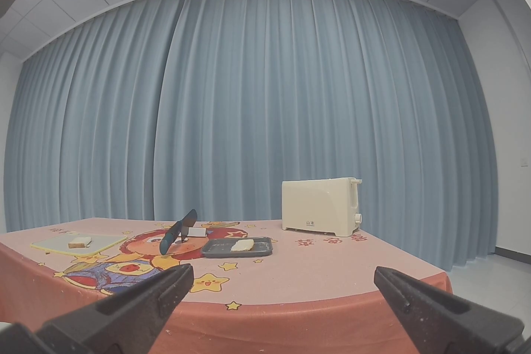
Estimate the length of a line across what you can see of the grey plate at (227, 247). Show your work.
Physical span ≈ 15.9 cm
Opposite edges: (201, 249), (272, 246)
Apparent span = √((272 - 201)² + (249 - 246)²) = 71 px
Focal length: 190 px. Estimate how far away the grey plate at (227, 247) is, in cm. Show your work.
Distance from the camera = focal length · physical span / apparent span = 190 · 15.9 / 71 = 42.5 cm
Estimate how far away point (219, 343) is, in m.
0.182
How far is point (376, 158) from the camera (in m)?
1.342
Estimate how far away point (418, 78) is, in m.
1.394
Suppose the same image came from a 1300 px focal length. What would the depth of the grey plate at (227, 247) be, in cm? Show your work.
Distance from the camera = focal length · physical span / apparent span = 1300 · 15.9 / 71 = 291.1 cm
